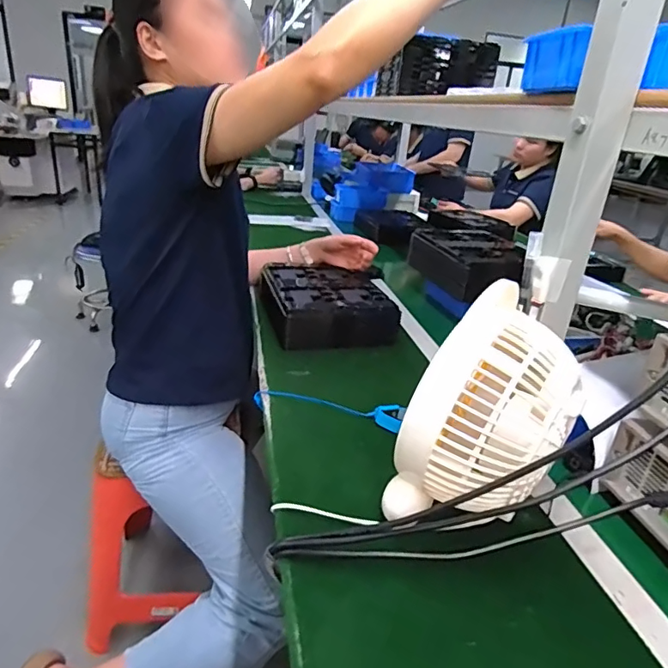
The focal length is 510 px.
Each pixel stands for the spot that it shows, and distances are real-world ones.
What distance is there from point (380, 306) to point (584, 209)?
44.2cm

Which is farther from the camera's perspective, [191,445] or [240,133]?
[191,445]

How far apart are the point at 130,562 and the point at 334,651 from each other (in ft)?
4.145

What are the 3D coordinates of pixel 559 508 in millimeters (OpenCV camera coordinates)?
(257, 199, 580)

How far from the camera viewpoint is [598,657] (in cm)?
42.9

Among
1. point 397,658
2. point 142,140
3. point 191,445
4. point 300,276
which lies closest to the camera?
point 397,658

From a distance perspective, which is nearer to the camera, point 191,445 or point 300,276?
point 191,445

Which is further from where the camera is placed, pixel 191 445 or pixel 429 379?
pixel 191 445

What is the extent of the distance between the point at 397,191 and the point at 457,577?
1921mm

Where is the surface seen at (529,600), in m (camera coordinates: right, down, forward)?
(0.180, 0.246, 0.469)

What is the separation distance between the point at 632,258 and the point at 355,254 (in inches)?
37.49

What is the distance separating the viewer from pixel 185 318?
87.1 centimetres

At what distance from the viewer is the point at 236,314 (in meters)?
0.930

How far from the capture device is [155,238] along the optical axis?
0.822m

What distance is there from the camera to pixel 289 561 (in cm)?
48.3

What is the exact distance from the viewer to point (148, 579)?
1.416 metres

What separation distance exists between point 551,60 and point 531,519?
55.5cm

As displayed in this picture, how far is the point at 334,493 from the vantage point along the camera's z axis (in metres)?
0.576

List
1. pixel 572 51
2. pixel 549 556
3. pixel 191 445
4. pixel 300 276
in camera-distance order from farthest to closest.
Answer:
pixel 300 276 > pixel 191 445 > pixel 572 51 > pixel 549 556

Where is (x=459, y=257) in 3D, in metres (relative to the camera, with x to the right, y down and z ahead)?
(0.270, -0.165, 1.092)

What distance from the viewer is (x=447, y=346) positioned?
47.1cm

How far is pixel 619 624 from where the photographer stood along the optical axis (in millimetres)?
460

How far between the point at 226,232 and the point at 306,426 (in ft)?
1.195
